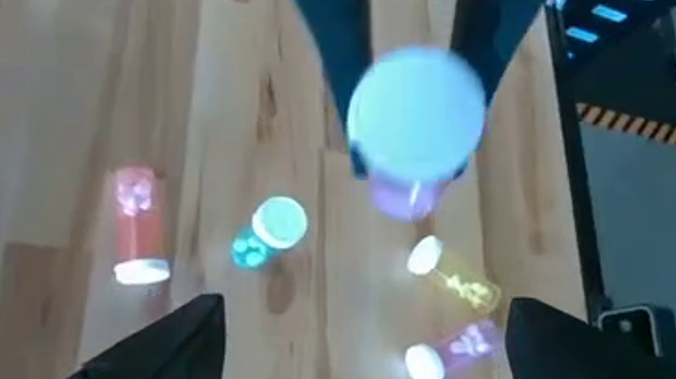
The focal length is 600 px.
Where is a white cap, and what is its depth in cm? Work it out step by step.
Position in the image: (417, 105)
Opposite edges: (349, 114), (485, 114)
Size in the image = 485 - 349 = 136 px
True size ~ 2.7 cm
Depth = focal length * true size / size in the image = 600 * 2.7 / 136 = 11.9 cm
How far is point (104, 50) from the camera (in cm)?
36.5
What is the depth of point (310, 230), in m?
0.383
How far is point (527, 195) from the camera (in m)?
0.470
